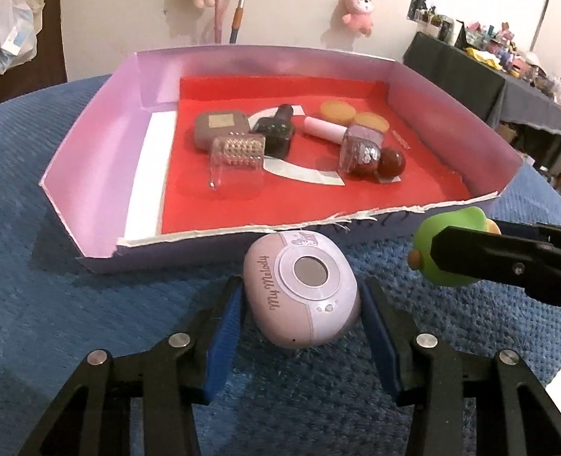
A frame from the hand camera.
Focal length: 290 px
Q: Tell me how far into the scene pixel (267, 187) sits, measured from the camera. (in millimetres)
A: It's 211 millimetres away.
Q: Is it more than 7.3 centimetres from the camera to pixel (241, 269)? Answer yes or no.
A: Yes
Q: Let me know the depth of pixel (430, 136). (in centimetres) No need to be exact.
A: Looks like 27 centimetres.
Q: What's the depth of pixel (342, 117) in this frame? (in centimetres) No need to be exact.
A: 27 centimetres, roughly.
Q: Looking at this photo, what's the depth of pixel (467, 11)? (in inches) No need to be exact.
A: That's 44 inches.
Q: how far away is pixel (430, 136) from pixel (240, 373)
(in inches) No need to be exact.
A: 11 inches or so.
